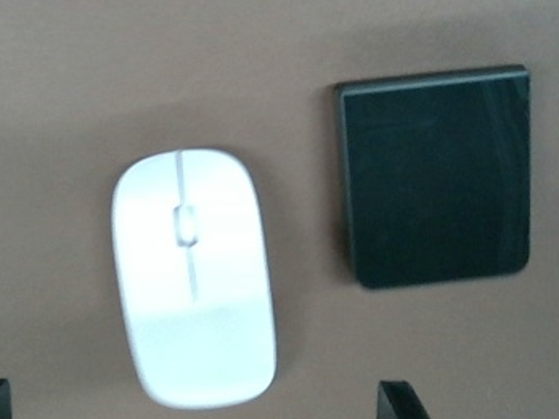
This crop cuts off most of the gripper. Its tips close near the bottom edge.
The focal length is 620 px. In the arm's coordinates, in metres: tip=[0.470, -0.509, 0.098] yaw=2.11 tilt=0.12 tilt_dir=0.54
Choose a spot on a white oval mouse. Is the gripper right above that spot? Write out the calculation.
White oval mouse: at (193, 296)
Where the gripper would land: (206, 299)
Error right in the picture ≈ -0.005 m
Error up in the picture ≈ 0.002 m
Picture right, in the arm's axes = (cos(yaw), sin(yaw)) = (cos(2.11), sin(2.11)) = (-0.513, 0.858)
Picture up, in the arm's axes = (-sin(yaw), cos(yaw)) = (-0.858, -0.513)
Move = error right · picture right + error up · picture up = -0.005 · (-0.513, 0.858) + 0.002 · (-0.858, -0.513) = (0.001, -0.005) m
Goal = tip + move = (0.470, -0.509) + (0.001, -0.005) = (0.471, -0.514) m
Length of the move = √(0.001² + (-0.005)²) = 0.005 m
Lined up (within 0.02 m)? 0.005 < 0.02, so yes
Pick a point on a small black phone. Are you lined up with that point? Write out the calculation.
Small black phone: at (437, 178)
Where the gripper would land: (206, 299)
Error right in the picture ≈ 0.090 m
Error up in the picture ≈ 0.044 m
Picture right, in the arm's axes = (cos(yaw), sin(yaw)) = (cos(2.11), sin(2.11)) = (-0.513, 0.858)
Picture up, in the arm's axes = (-sin(yaw), cos(yaw)) = (-0.858, -0.513)
Move = error right · picture right + error up · picture up = 0.090 · (-0.513, 0.858) + 0.044 · (-0.858, -0.513) = (-0.084, 0.055) m
Goal = tip + move = (0.470, -0.509) + (-0.084, 0.055) = (0.386, -0.454) m
Length of the move = √((-0.084)² + 0.055²) = 0.100 m
Lined up (within 0.02 m)? 0.100 ≥ 0.02, so no
